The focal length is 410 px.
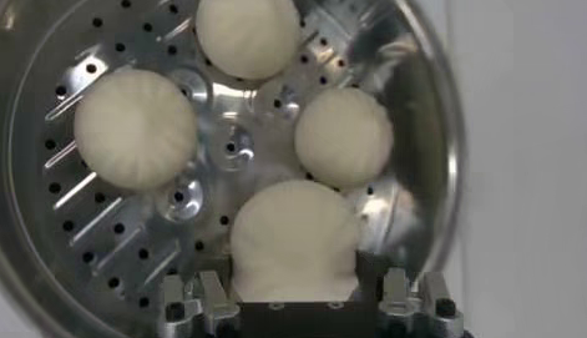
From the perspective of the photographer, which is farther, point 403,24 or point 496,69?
point 496,69

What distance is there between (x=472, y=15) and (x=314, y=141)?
0.40 m

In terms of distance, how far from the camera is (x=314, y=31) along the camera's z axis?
13.29 inches

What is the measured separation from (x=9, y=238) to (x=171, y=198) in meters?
0.10

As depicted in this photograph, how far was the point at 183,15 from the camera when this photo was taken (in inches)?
11.89

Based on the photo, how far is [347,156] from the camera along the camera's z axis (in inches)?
11.42

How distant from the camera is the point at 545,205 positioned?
488 millimetres

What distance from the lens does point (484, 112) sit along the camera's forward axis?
53.5 centimetres

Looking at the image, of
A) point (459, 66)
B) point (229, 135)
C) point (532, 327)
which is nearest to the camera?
point (229, 135)

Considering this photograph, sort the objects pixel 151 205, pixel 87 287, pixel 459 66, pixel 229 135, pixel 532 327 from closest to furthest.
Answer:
pixel 87 287, pixel 151 205, pixel 229 135, pixel 532 327, pixel 459 66

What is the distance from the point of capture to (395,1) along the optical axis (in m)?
0.29

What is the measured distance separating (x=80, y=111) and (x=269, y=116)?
0.14 meters

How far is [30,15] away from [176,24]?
9.7 centimetres

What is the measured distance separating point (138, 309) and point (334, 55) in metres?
0.24

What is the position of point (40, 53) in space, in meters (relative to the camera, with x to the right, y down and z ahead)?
(-0.162, -0.074, 0.255)

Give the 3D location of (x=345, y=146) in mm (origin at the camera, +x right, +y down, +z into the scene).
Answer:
(36, -16, 289)

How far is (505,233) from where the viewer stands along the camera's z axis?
1.611ft

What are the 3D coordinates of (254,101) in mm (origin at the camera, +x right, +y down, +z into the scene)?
(-30, -51, 311)

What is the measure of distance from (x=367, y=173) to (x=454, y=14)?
40.2 cm

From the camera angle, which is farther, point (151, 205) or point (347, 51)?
point (347, 51)

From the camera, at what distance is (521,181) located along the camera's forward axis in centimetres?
48.9

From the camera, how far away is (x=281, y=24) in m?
0.27

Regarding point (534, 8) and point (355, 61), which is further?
point (534, 8)
